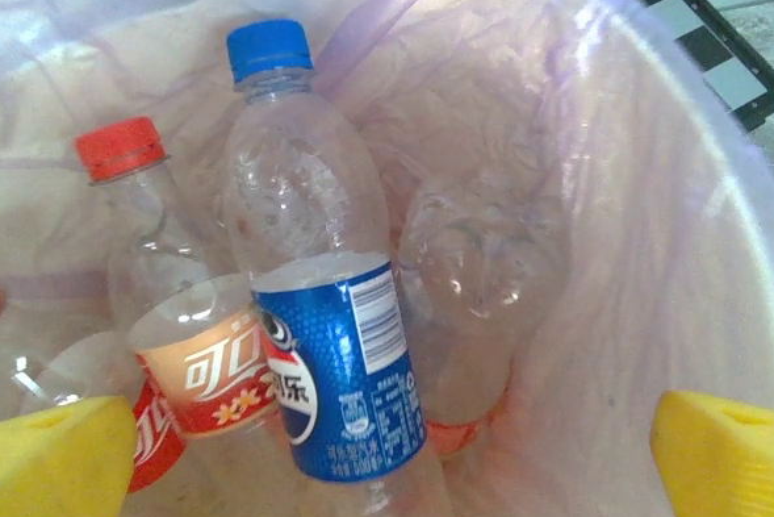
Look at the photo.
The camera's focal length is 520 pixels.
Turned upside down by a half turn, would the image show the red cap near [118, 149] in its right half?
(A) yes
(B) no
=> (A)
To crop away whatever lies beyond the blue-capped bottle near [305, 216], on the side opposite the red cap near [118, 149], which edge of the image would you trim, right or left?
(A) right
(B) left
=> (A)
